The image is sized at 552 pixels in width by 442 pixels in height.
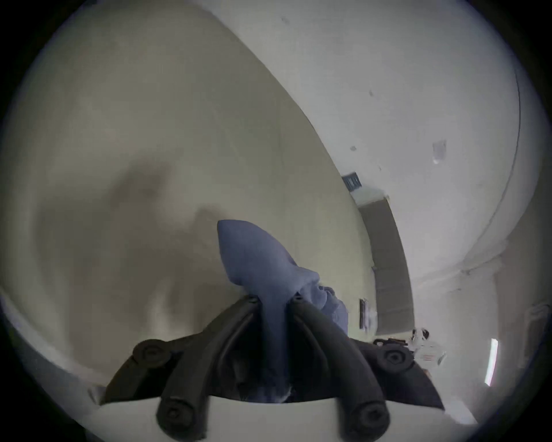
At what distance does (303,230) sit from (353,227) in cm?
66.8

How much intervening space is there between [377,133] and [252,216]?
1191 mm

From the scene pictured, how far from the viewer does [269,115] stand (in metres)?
0.394

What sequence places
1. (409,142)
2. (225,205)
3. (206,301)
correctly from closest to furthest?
(206,301) < (225,205) < (409,142)

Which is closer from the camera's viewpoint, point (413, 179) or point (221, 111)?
point (221, 111)

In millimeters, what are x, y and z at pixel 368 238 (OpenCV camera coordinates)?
(749, 140, 1188)

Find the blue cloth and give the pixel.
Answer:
[262, 269]

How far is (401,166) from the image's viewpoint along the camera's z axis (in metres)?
1.070

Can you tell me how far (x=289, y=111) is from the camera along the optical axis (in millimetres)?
597

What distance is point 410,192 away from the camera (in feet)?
4.123

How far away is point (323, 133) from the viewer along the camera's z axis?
100.7 cm

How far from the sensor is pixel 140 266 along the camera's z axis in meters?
0.105

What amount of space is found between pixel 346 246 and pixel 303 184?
1.176 ft

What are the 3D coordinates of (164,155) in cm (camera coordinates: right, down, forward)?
(-12.5, -7.3, 14.4)

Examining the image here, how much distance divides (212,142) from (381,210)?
1.488 m

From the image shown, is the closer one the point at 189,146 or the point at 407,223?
the point at 189,146

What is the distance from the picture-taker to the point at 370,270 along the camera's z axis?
0.968m

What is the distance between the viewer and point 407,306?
75.8 centimetres
